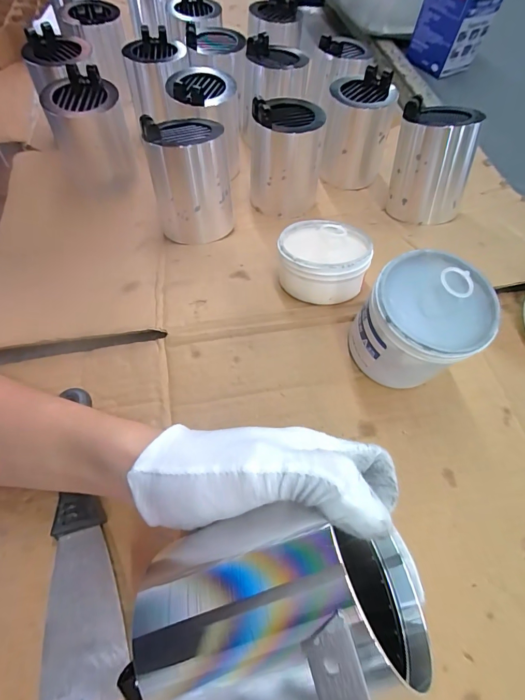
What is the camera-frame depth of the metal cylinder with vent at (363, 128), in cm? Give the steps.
Edges: (368, 65), (351, 190)
Real size across the line of sight ≈ 17.4 cm
Size in the image = sqrt((368 - 351)^2 + (190 - 65)^2) = 126 px
Focal length ≈ 370 px
Depth = focal length * real size / size in the image = 370 * 17.4 / 126 = 51.1 cm
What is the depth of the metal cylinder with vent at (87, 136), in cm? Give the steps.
Edges: (67, 64), (113, 190)
Real size across the line of sight ≈ 17.3 cm
Size in the image = sqrt((113 - 67)^2 + (190 - 64)^2) = 134 px
Depth = focal length * real size / size in the image = 370 * 17.3 / 134 = 47.8 cm
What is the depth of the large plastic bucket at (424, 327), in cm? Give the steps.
Edges: (351, 323), (499, 323)
Real size across the line of sight ≈ 11.6 cm
Size in the image = 499 - 351 = 148 px
Depth = focal length * real size / size in the image = 370 * 11.6 / 148 = 29.0 cm
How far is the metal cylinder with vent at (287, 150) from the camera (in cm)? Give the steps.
Edges: (290, 97), (286, 218)
Real size across the line of sight ≈ 15.2 cm
Size in the image = sqrt((290 - 286)^2 + (218 - 97)^2) = 121 px
Depth = focal length * real size / size in the image = 370 * 15.2 / 121 = 46.5 cm
